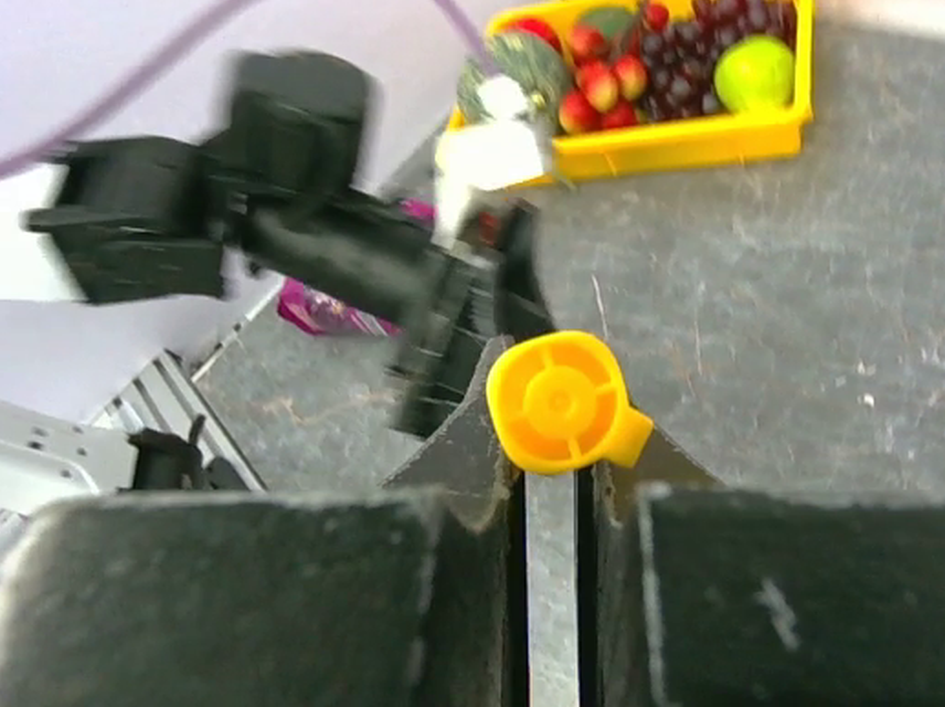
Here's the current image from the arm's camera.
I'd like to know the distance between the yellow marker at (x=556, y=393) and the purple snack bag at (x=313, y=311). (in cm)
around 65.4cm
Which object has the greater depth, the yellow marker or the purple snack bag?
the purple snack bag
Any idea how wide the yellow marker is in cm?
around 1.7cm
